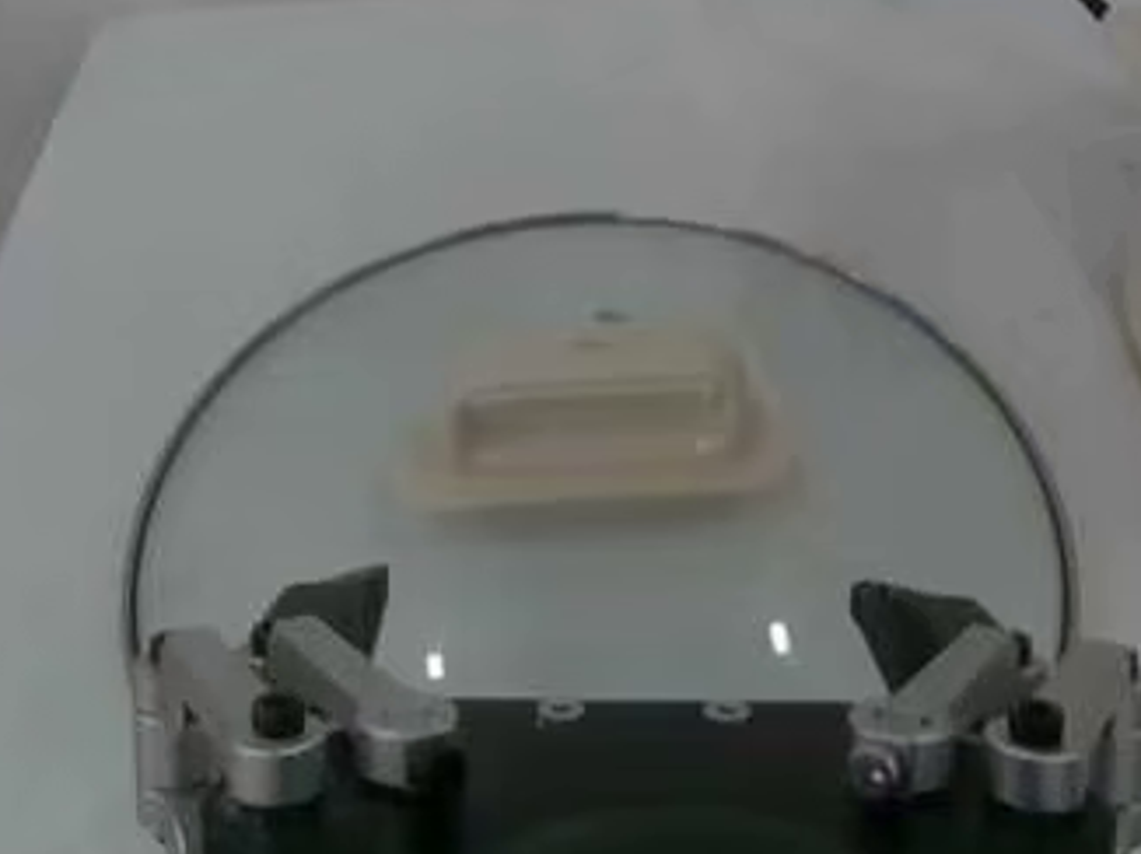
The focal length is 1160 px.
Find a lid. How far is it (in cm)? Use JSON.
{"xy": [607, 421], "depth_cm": 32.9}
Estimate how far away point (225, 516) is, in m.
0.358
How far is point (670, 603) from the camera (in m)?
0.331
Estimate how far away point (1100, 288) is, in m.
0.424
